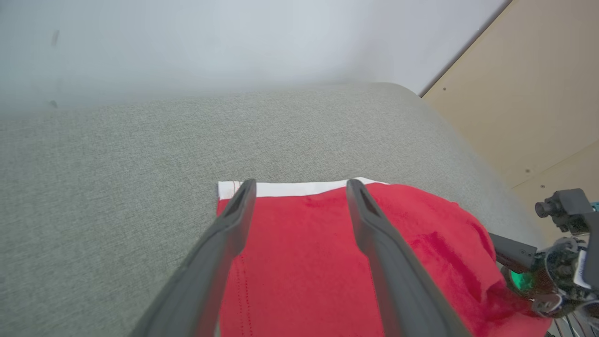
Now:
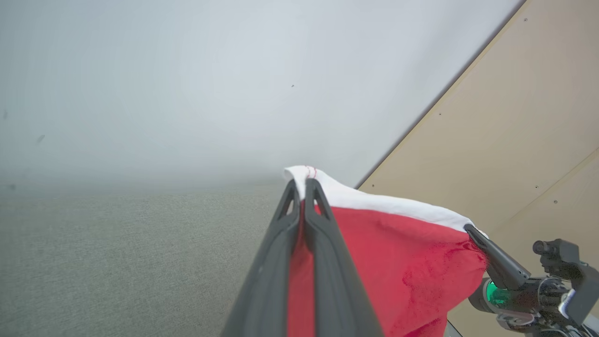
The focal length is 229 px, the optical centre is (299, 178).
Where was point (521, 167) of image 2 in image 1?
out of view
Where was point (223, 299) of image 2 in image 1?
hidden
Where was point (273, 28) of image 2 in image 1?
out of view
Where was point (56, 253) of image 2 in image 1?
[96, 165]
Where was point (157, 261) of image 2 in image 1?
[220, 171]
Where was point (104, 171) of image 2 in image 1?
[140, 76]
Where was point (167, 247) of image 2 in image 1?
[228, 154]
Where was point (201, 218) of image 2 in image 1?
[262, 121]
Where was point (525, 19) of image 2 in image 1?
out of view
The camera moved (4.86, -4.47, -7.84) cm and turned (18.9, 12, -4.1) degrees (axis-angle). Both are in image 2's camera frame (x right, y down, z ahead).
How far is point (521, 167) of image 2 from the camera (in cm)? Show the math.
Same point in image 1: out of view, so can't triangulate
Depth ≈ 72.6 cm
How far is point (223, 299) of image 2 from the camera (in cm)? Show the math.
Same point in image 1: hidden, so can't triangulate
Depth ≈ 27.4 cm
